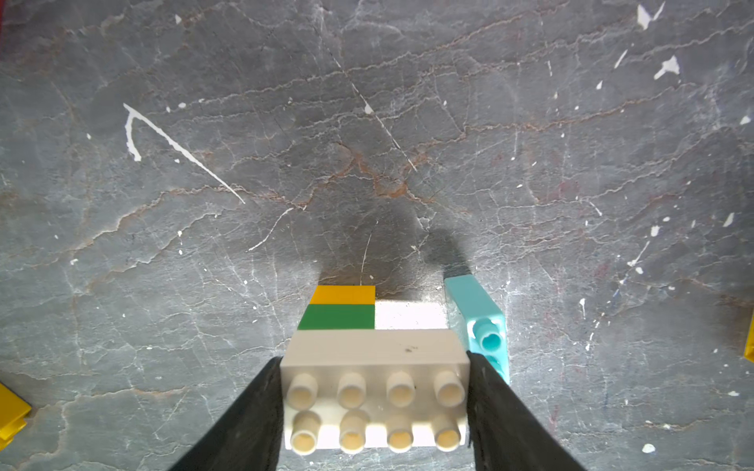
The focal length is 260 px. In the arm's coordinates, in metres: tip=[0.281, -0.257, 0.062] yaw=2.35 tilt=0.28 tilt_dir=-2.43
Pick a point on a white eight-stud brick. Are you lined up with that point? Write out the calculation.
White eight-stud brick: at (374, 407)
Going straight down, the gripper lands at: (376, 374)
Error right in the image ≈ -0.001 m
Error up in the image ≈ -0.002 m
Image right, in the arm's axes = (cos(yaw), sin(yaw)) = (cos(2.35), sin(2.35)) = (-0.703, 0.711)
Image up, in the arm's axes = (-sin(yaw), cos(yaw)) = (-0.711, -0.703)
Move = error right · image right + error up · image up = -0.001 · (-0.703, 0.711) + (-0.002) · (-0.711, -0.703) = (0.002, 0.001) m
Goal = tip + move = (0.281, -0.257) + (0.002, 0.001) = (0.283, -0.256) m
Distance to move = √(0.002² + 0.001²) = 0.002 m
Lined up (within 0.02 m)? 0.002 < 0.02, so yes
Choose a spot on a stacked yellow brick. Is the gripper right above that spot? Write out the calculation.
Stacked yellow brick: at (342, 294)
Going straight down, the gripper lands at: (376, 374)
Error right in the image ≈ -0.016 m
Error up in the image ≈ 0.011 m
Image right, in the arm's axes = (cos(yaw), sin(yaw)) = (cos(2.35), sin(2.35)) = (-0.703, 0.711)
Image up, in the arm's axes = (-sin(yaw), cos(yaw)) = (-0.711, -0.703)
Move = error right · image right + error up · image up = -0.016 · (-0.703, 0.711) + 0.011 · (-0.711, -0.703) = (0.003, -0.019) m
Goal = tip + move = (0.281, -0.257) + (0.003, -0.019) = (0.284, -0.276) m
Distance to move = √(0.003² + (-0.019)²) = 0.019 m
Lined up (within 0.02 m)? 0.019 < 0.02, so yes
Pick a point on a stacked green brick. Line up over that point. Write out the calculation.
Stacked green brick: at (338, 317)
Going straight down, the gripper lands at: (376, 374)
Error right in the image ≈ -0.016 m
Error up in the image ≈ 0.008 m
Image right, in the arm's axes = (cos(yaw), sin(yaw)) = (cos(2.35), sin(2.35)) = (-0.703, 0.711)
Image up, in the arm's axes = (-sin(yaw), cos(yaw)) = (-0.711, -0.703)
Move = error right · image right + error up · image up = -0.016 · (-0.703, 0.711) + 0.008 · (-0.711, -0.703) = (0.006, -0.017) m
Goal = tip + move = (0.281, -0.257) + (0.006, -0.017) = (0.287, -0.274) m
Distance to move = √(0.006² + (-0.017)²) = 0.018 m
Already lined up (within 0.02 m)? 0.018 < 0.02, so yes
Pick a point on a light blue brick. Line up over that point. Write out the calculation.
Light blue brick: at (473, 309)
Going straight down, the gripper lands at: (376, 374)
Error right in the image ≈ 0.041 m
Error up in the image ≈ 0.014 m
Image right, in the arm's axes = (cos(yaw), sin(yaw)) = (cos(2.35), sin(2.35)) = (-0.703, 0.711)
Image up, in the arm's axes = (-sin(yaw), cos(yaw)) = (-0.711, -0.703)
Move = error right · image right + error up · image up = 0.041 · (-0.703, 0.711) + 0.014 · (-0.711, -0.703) = (-0.039, 0.019) m
Goal = tip + move = (0.281, -0.257) + (-0.039, 0.019) = (0.242, -0.238) m
Distance to move = √((-0.039)² + 0.019²) = 0.043 m
Already lined up (within 0.02 m)? 0.043 ≥ 0.02, so no
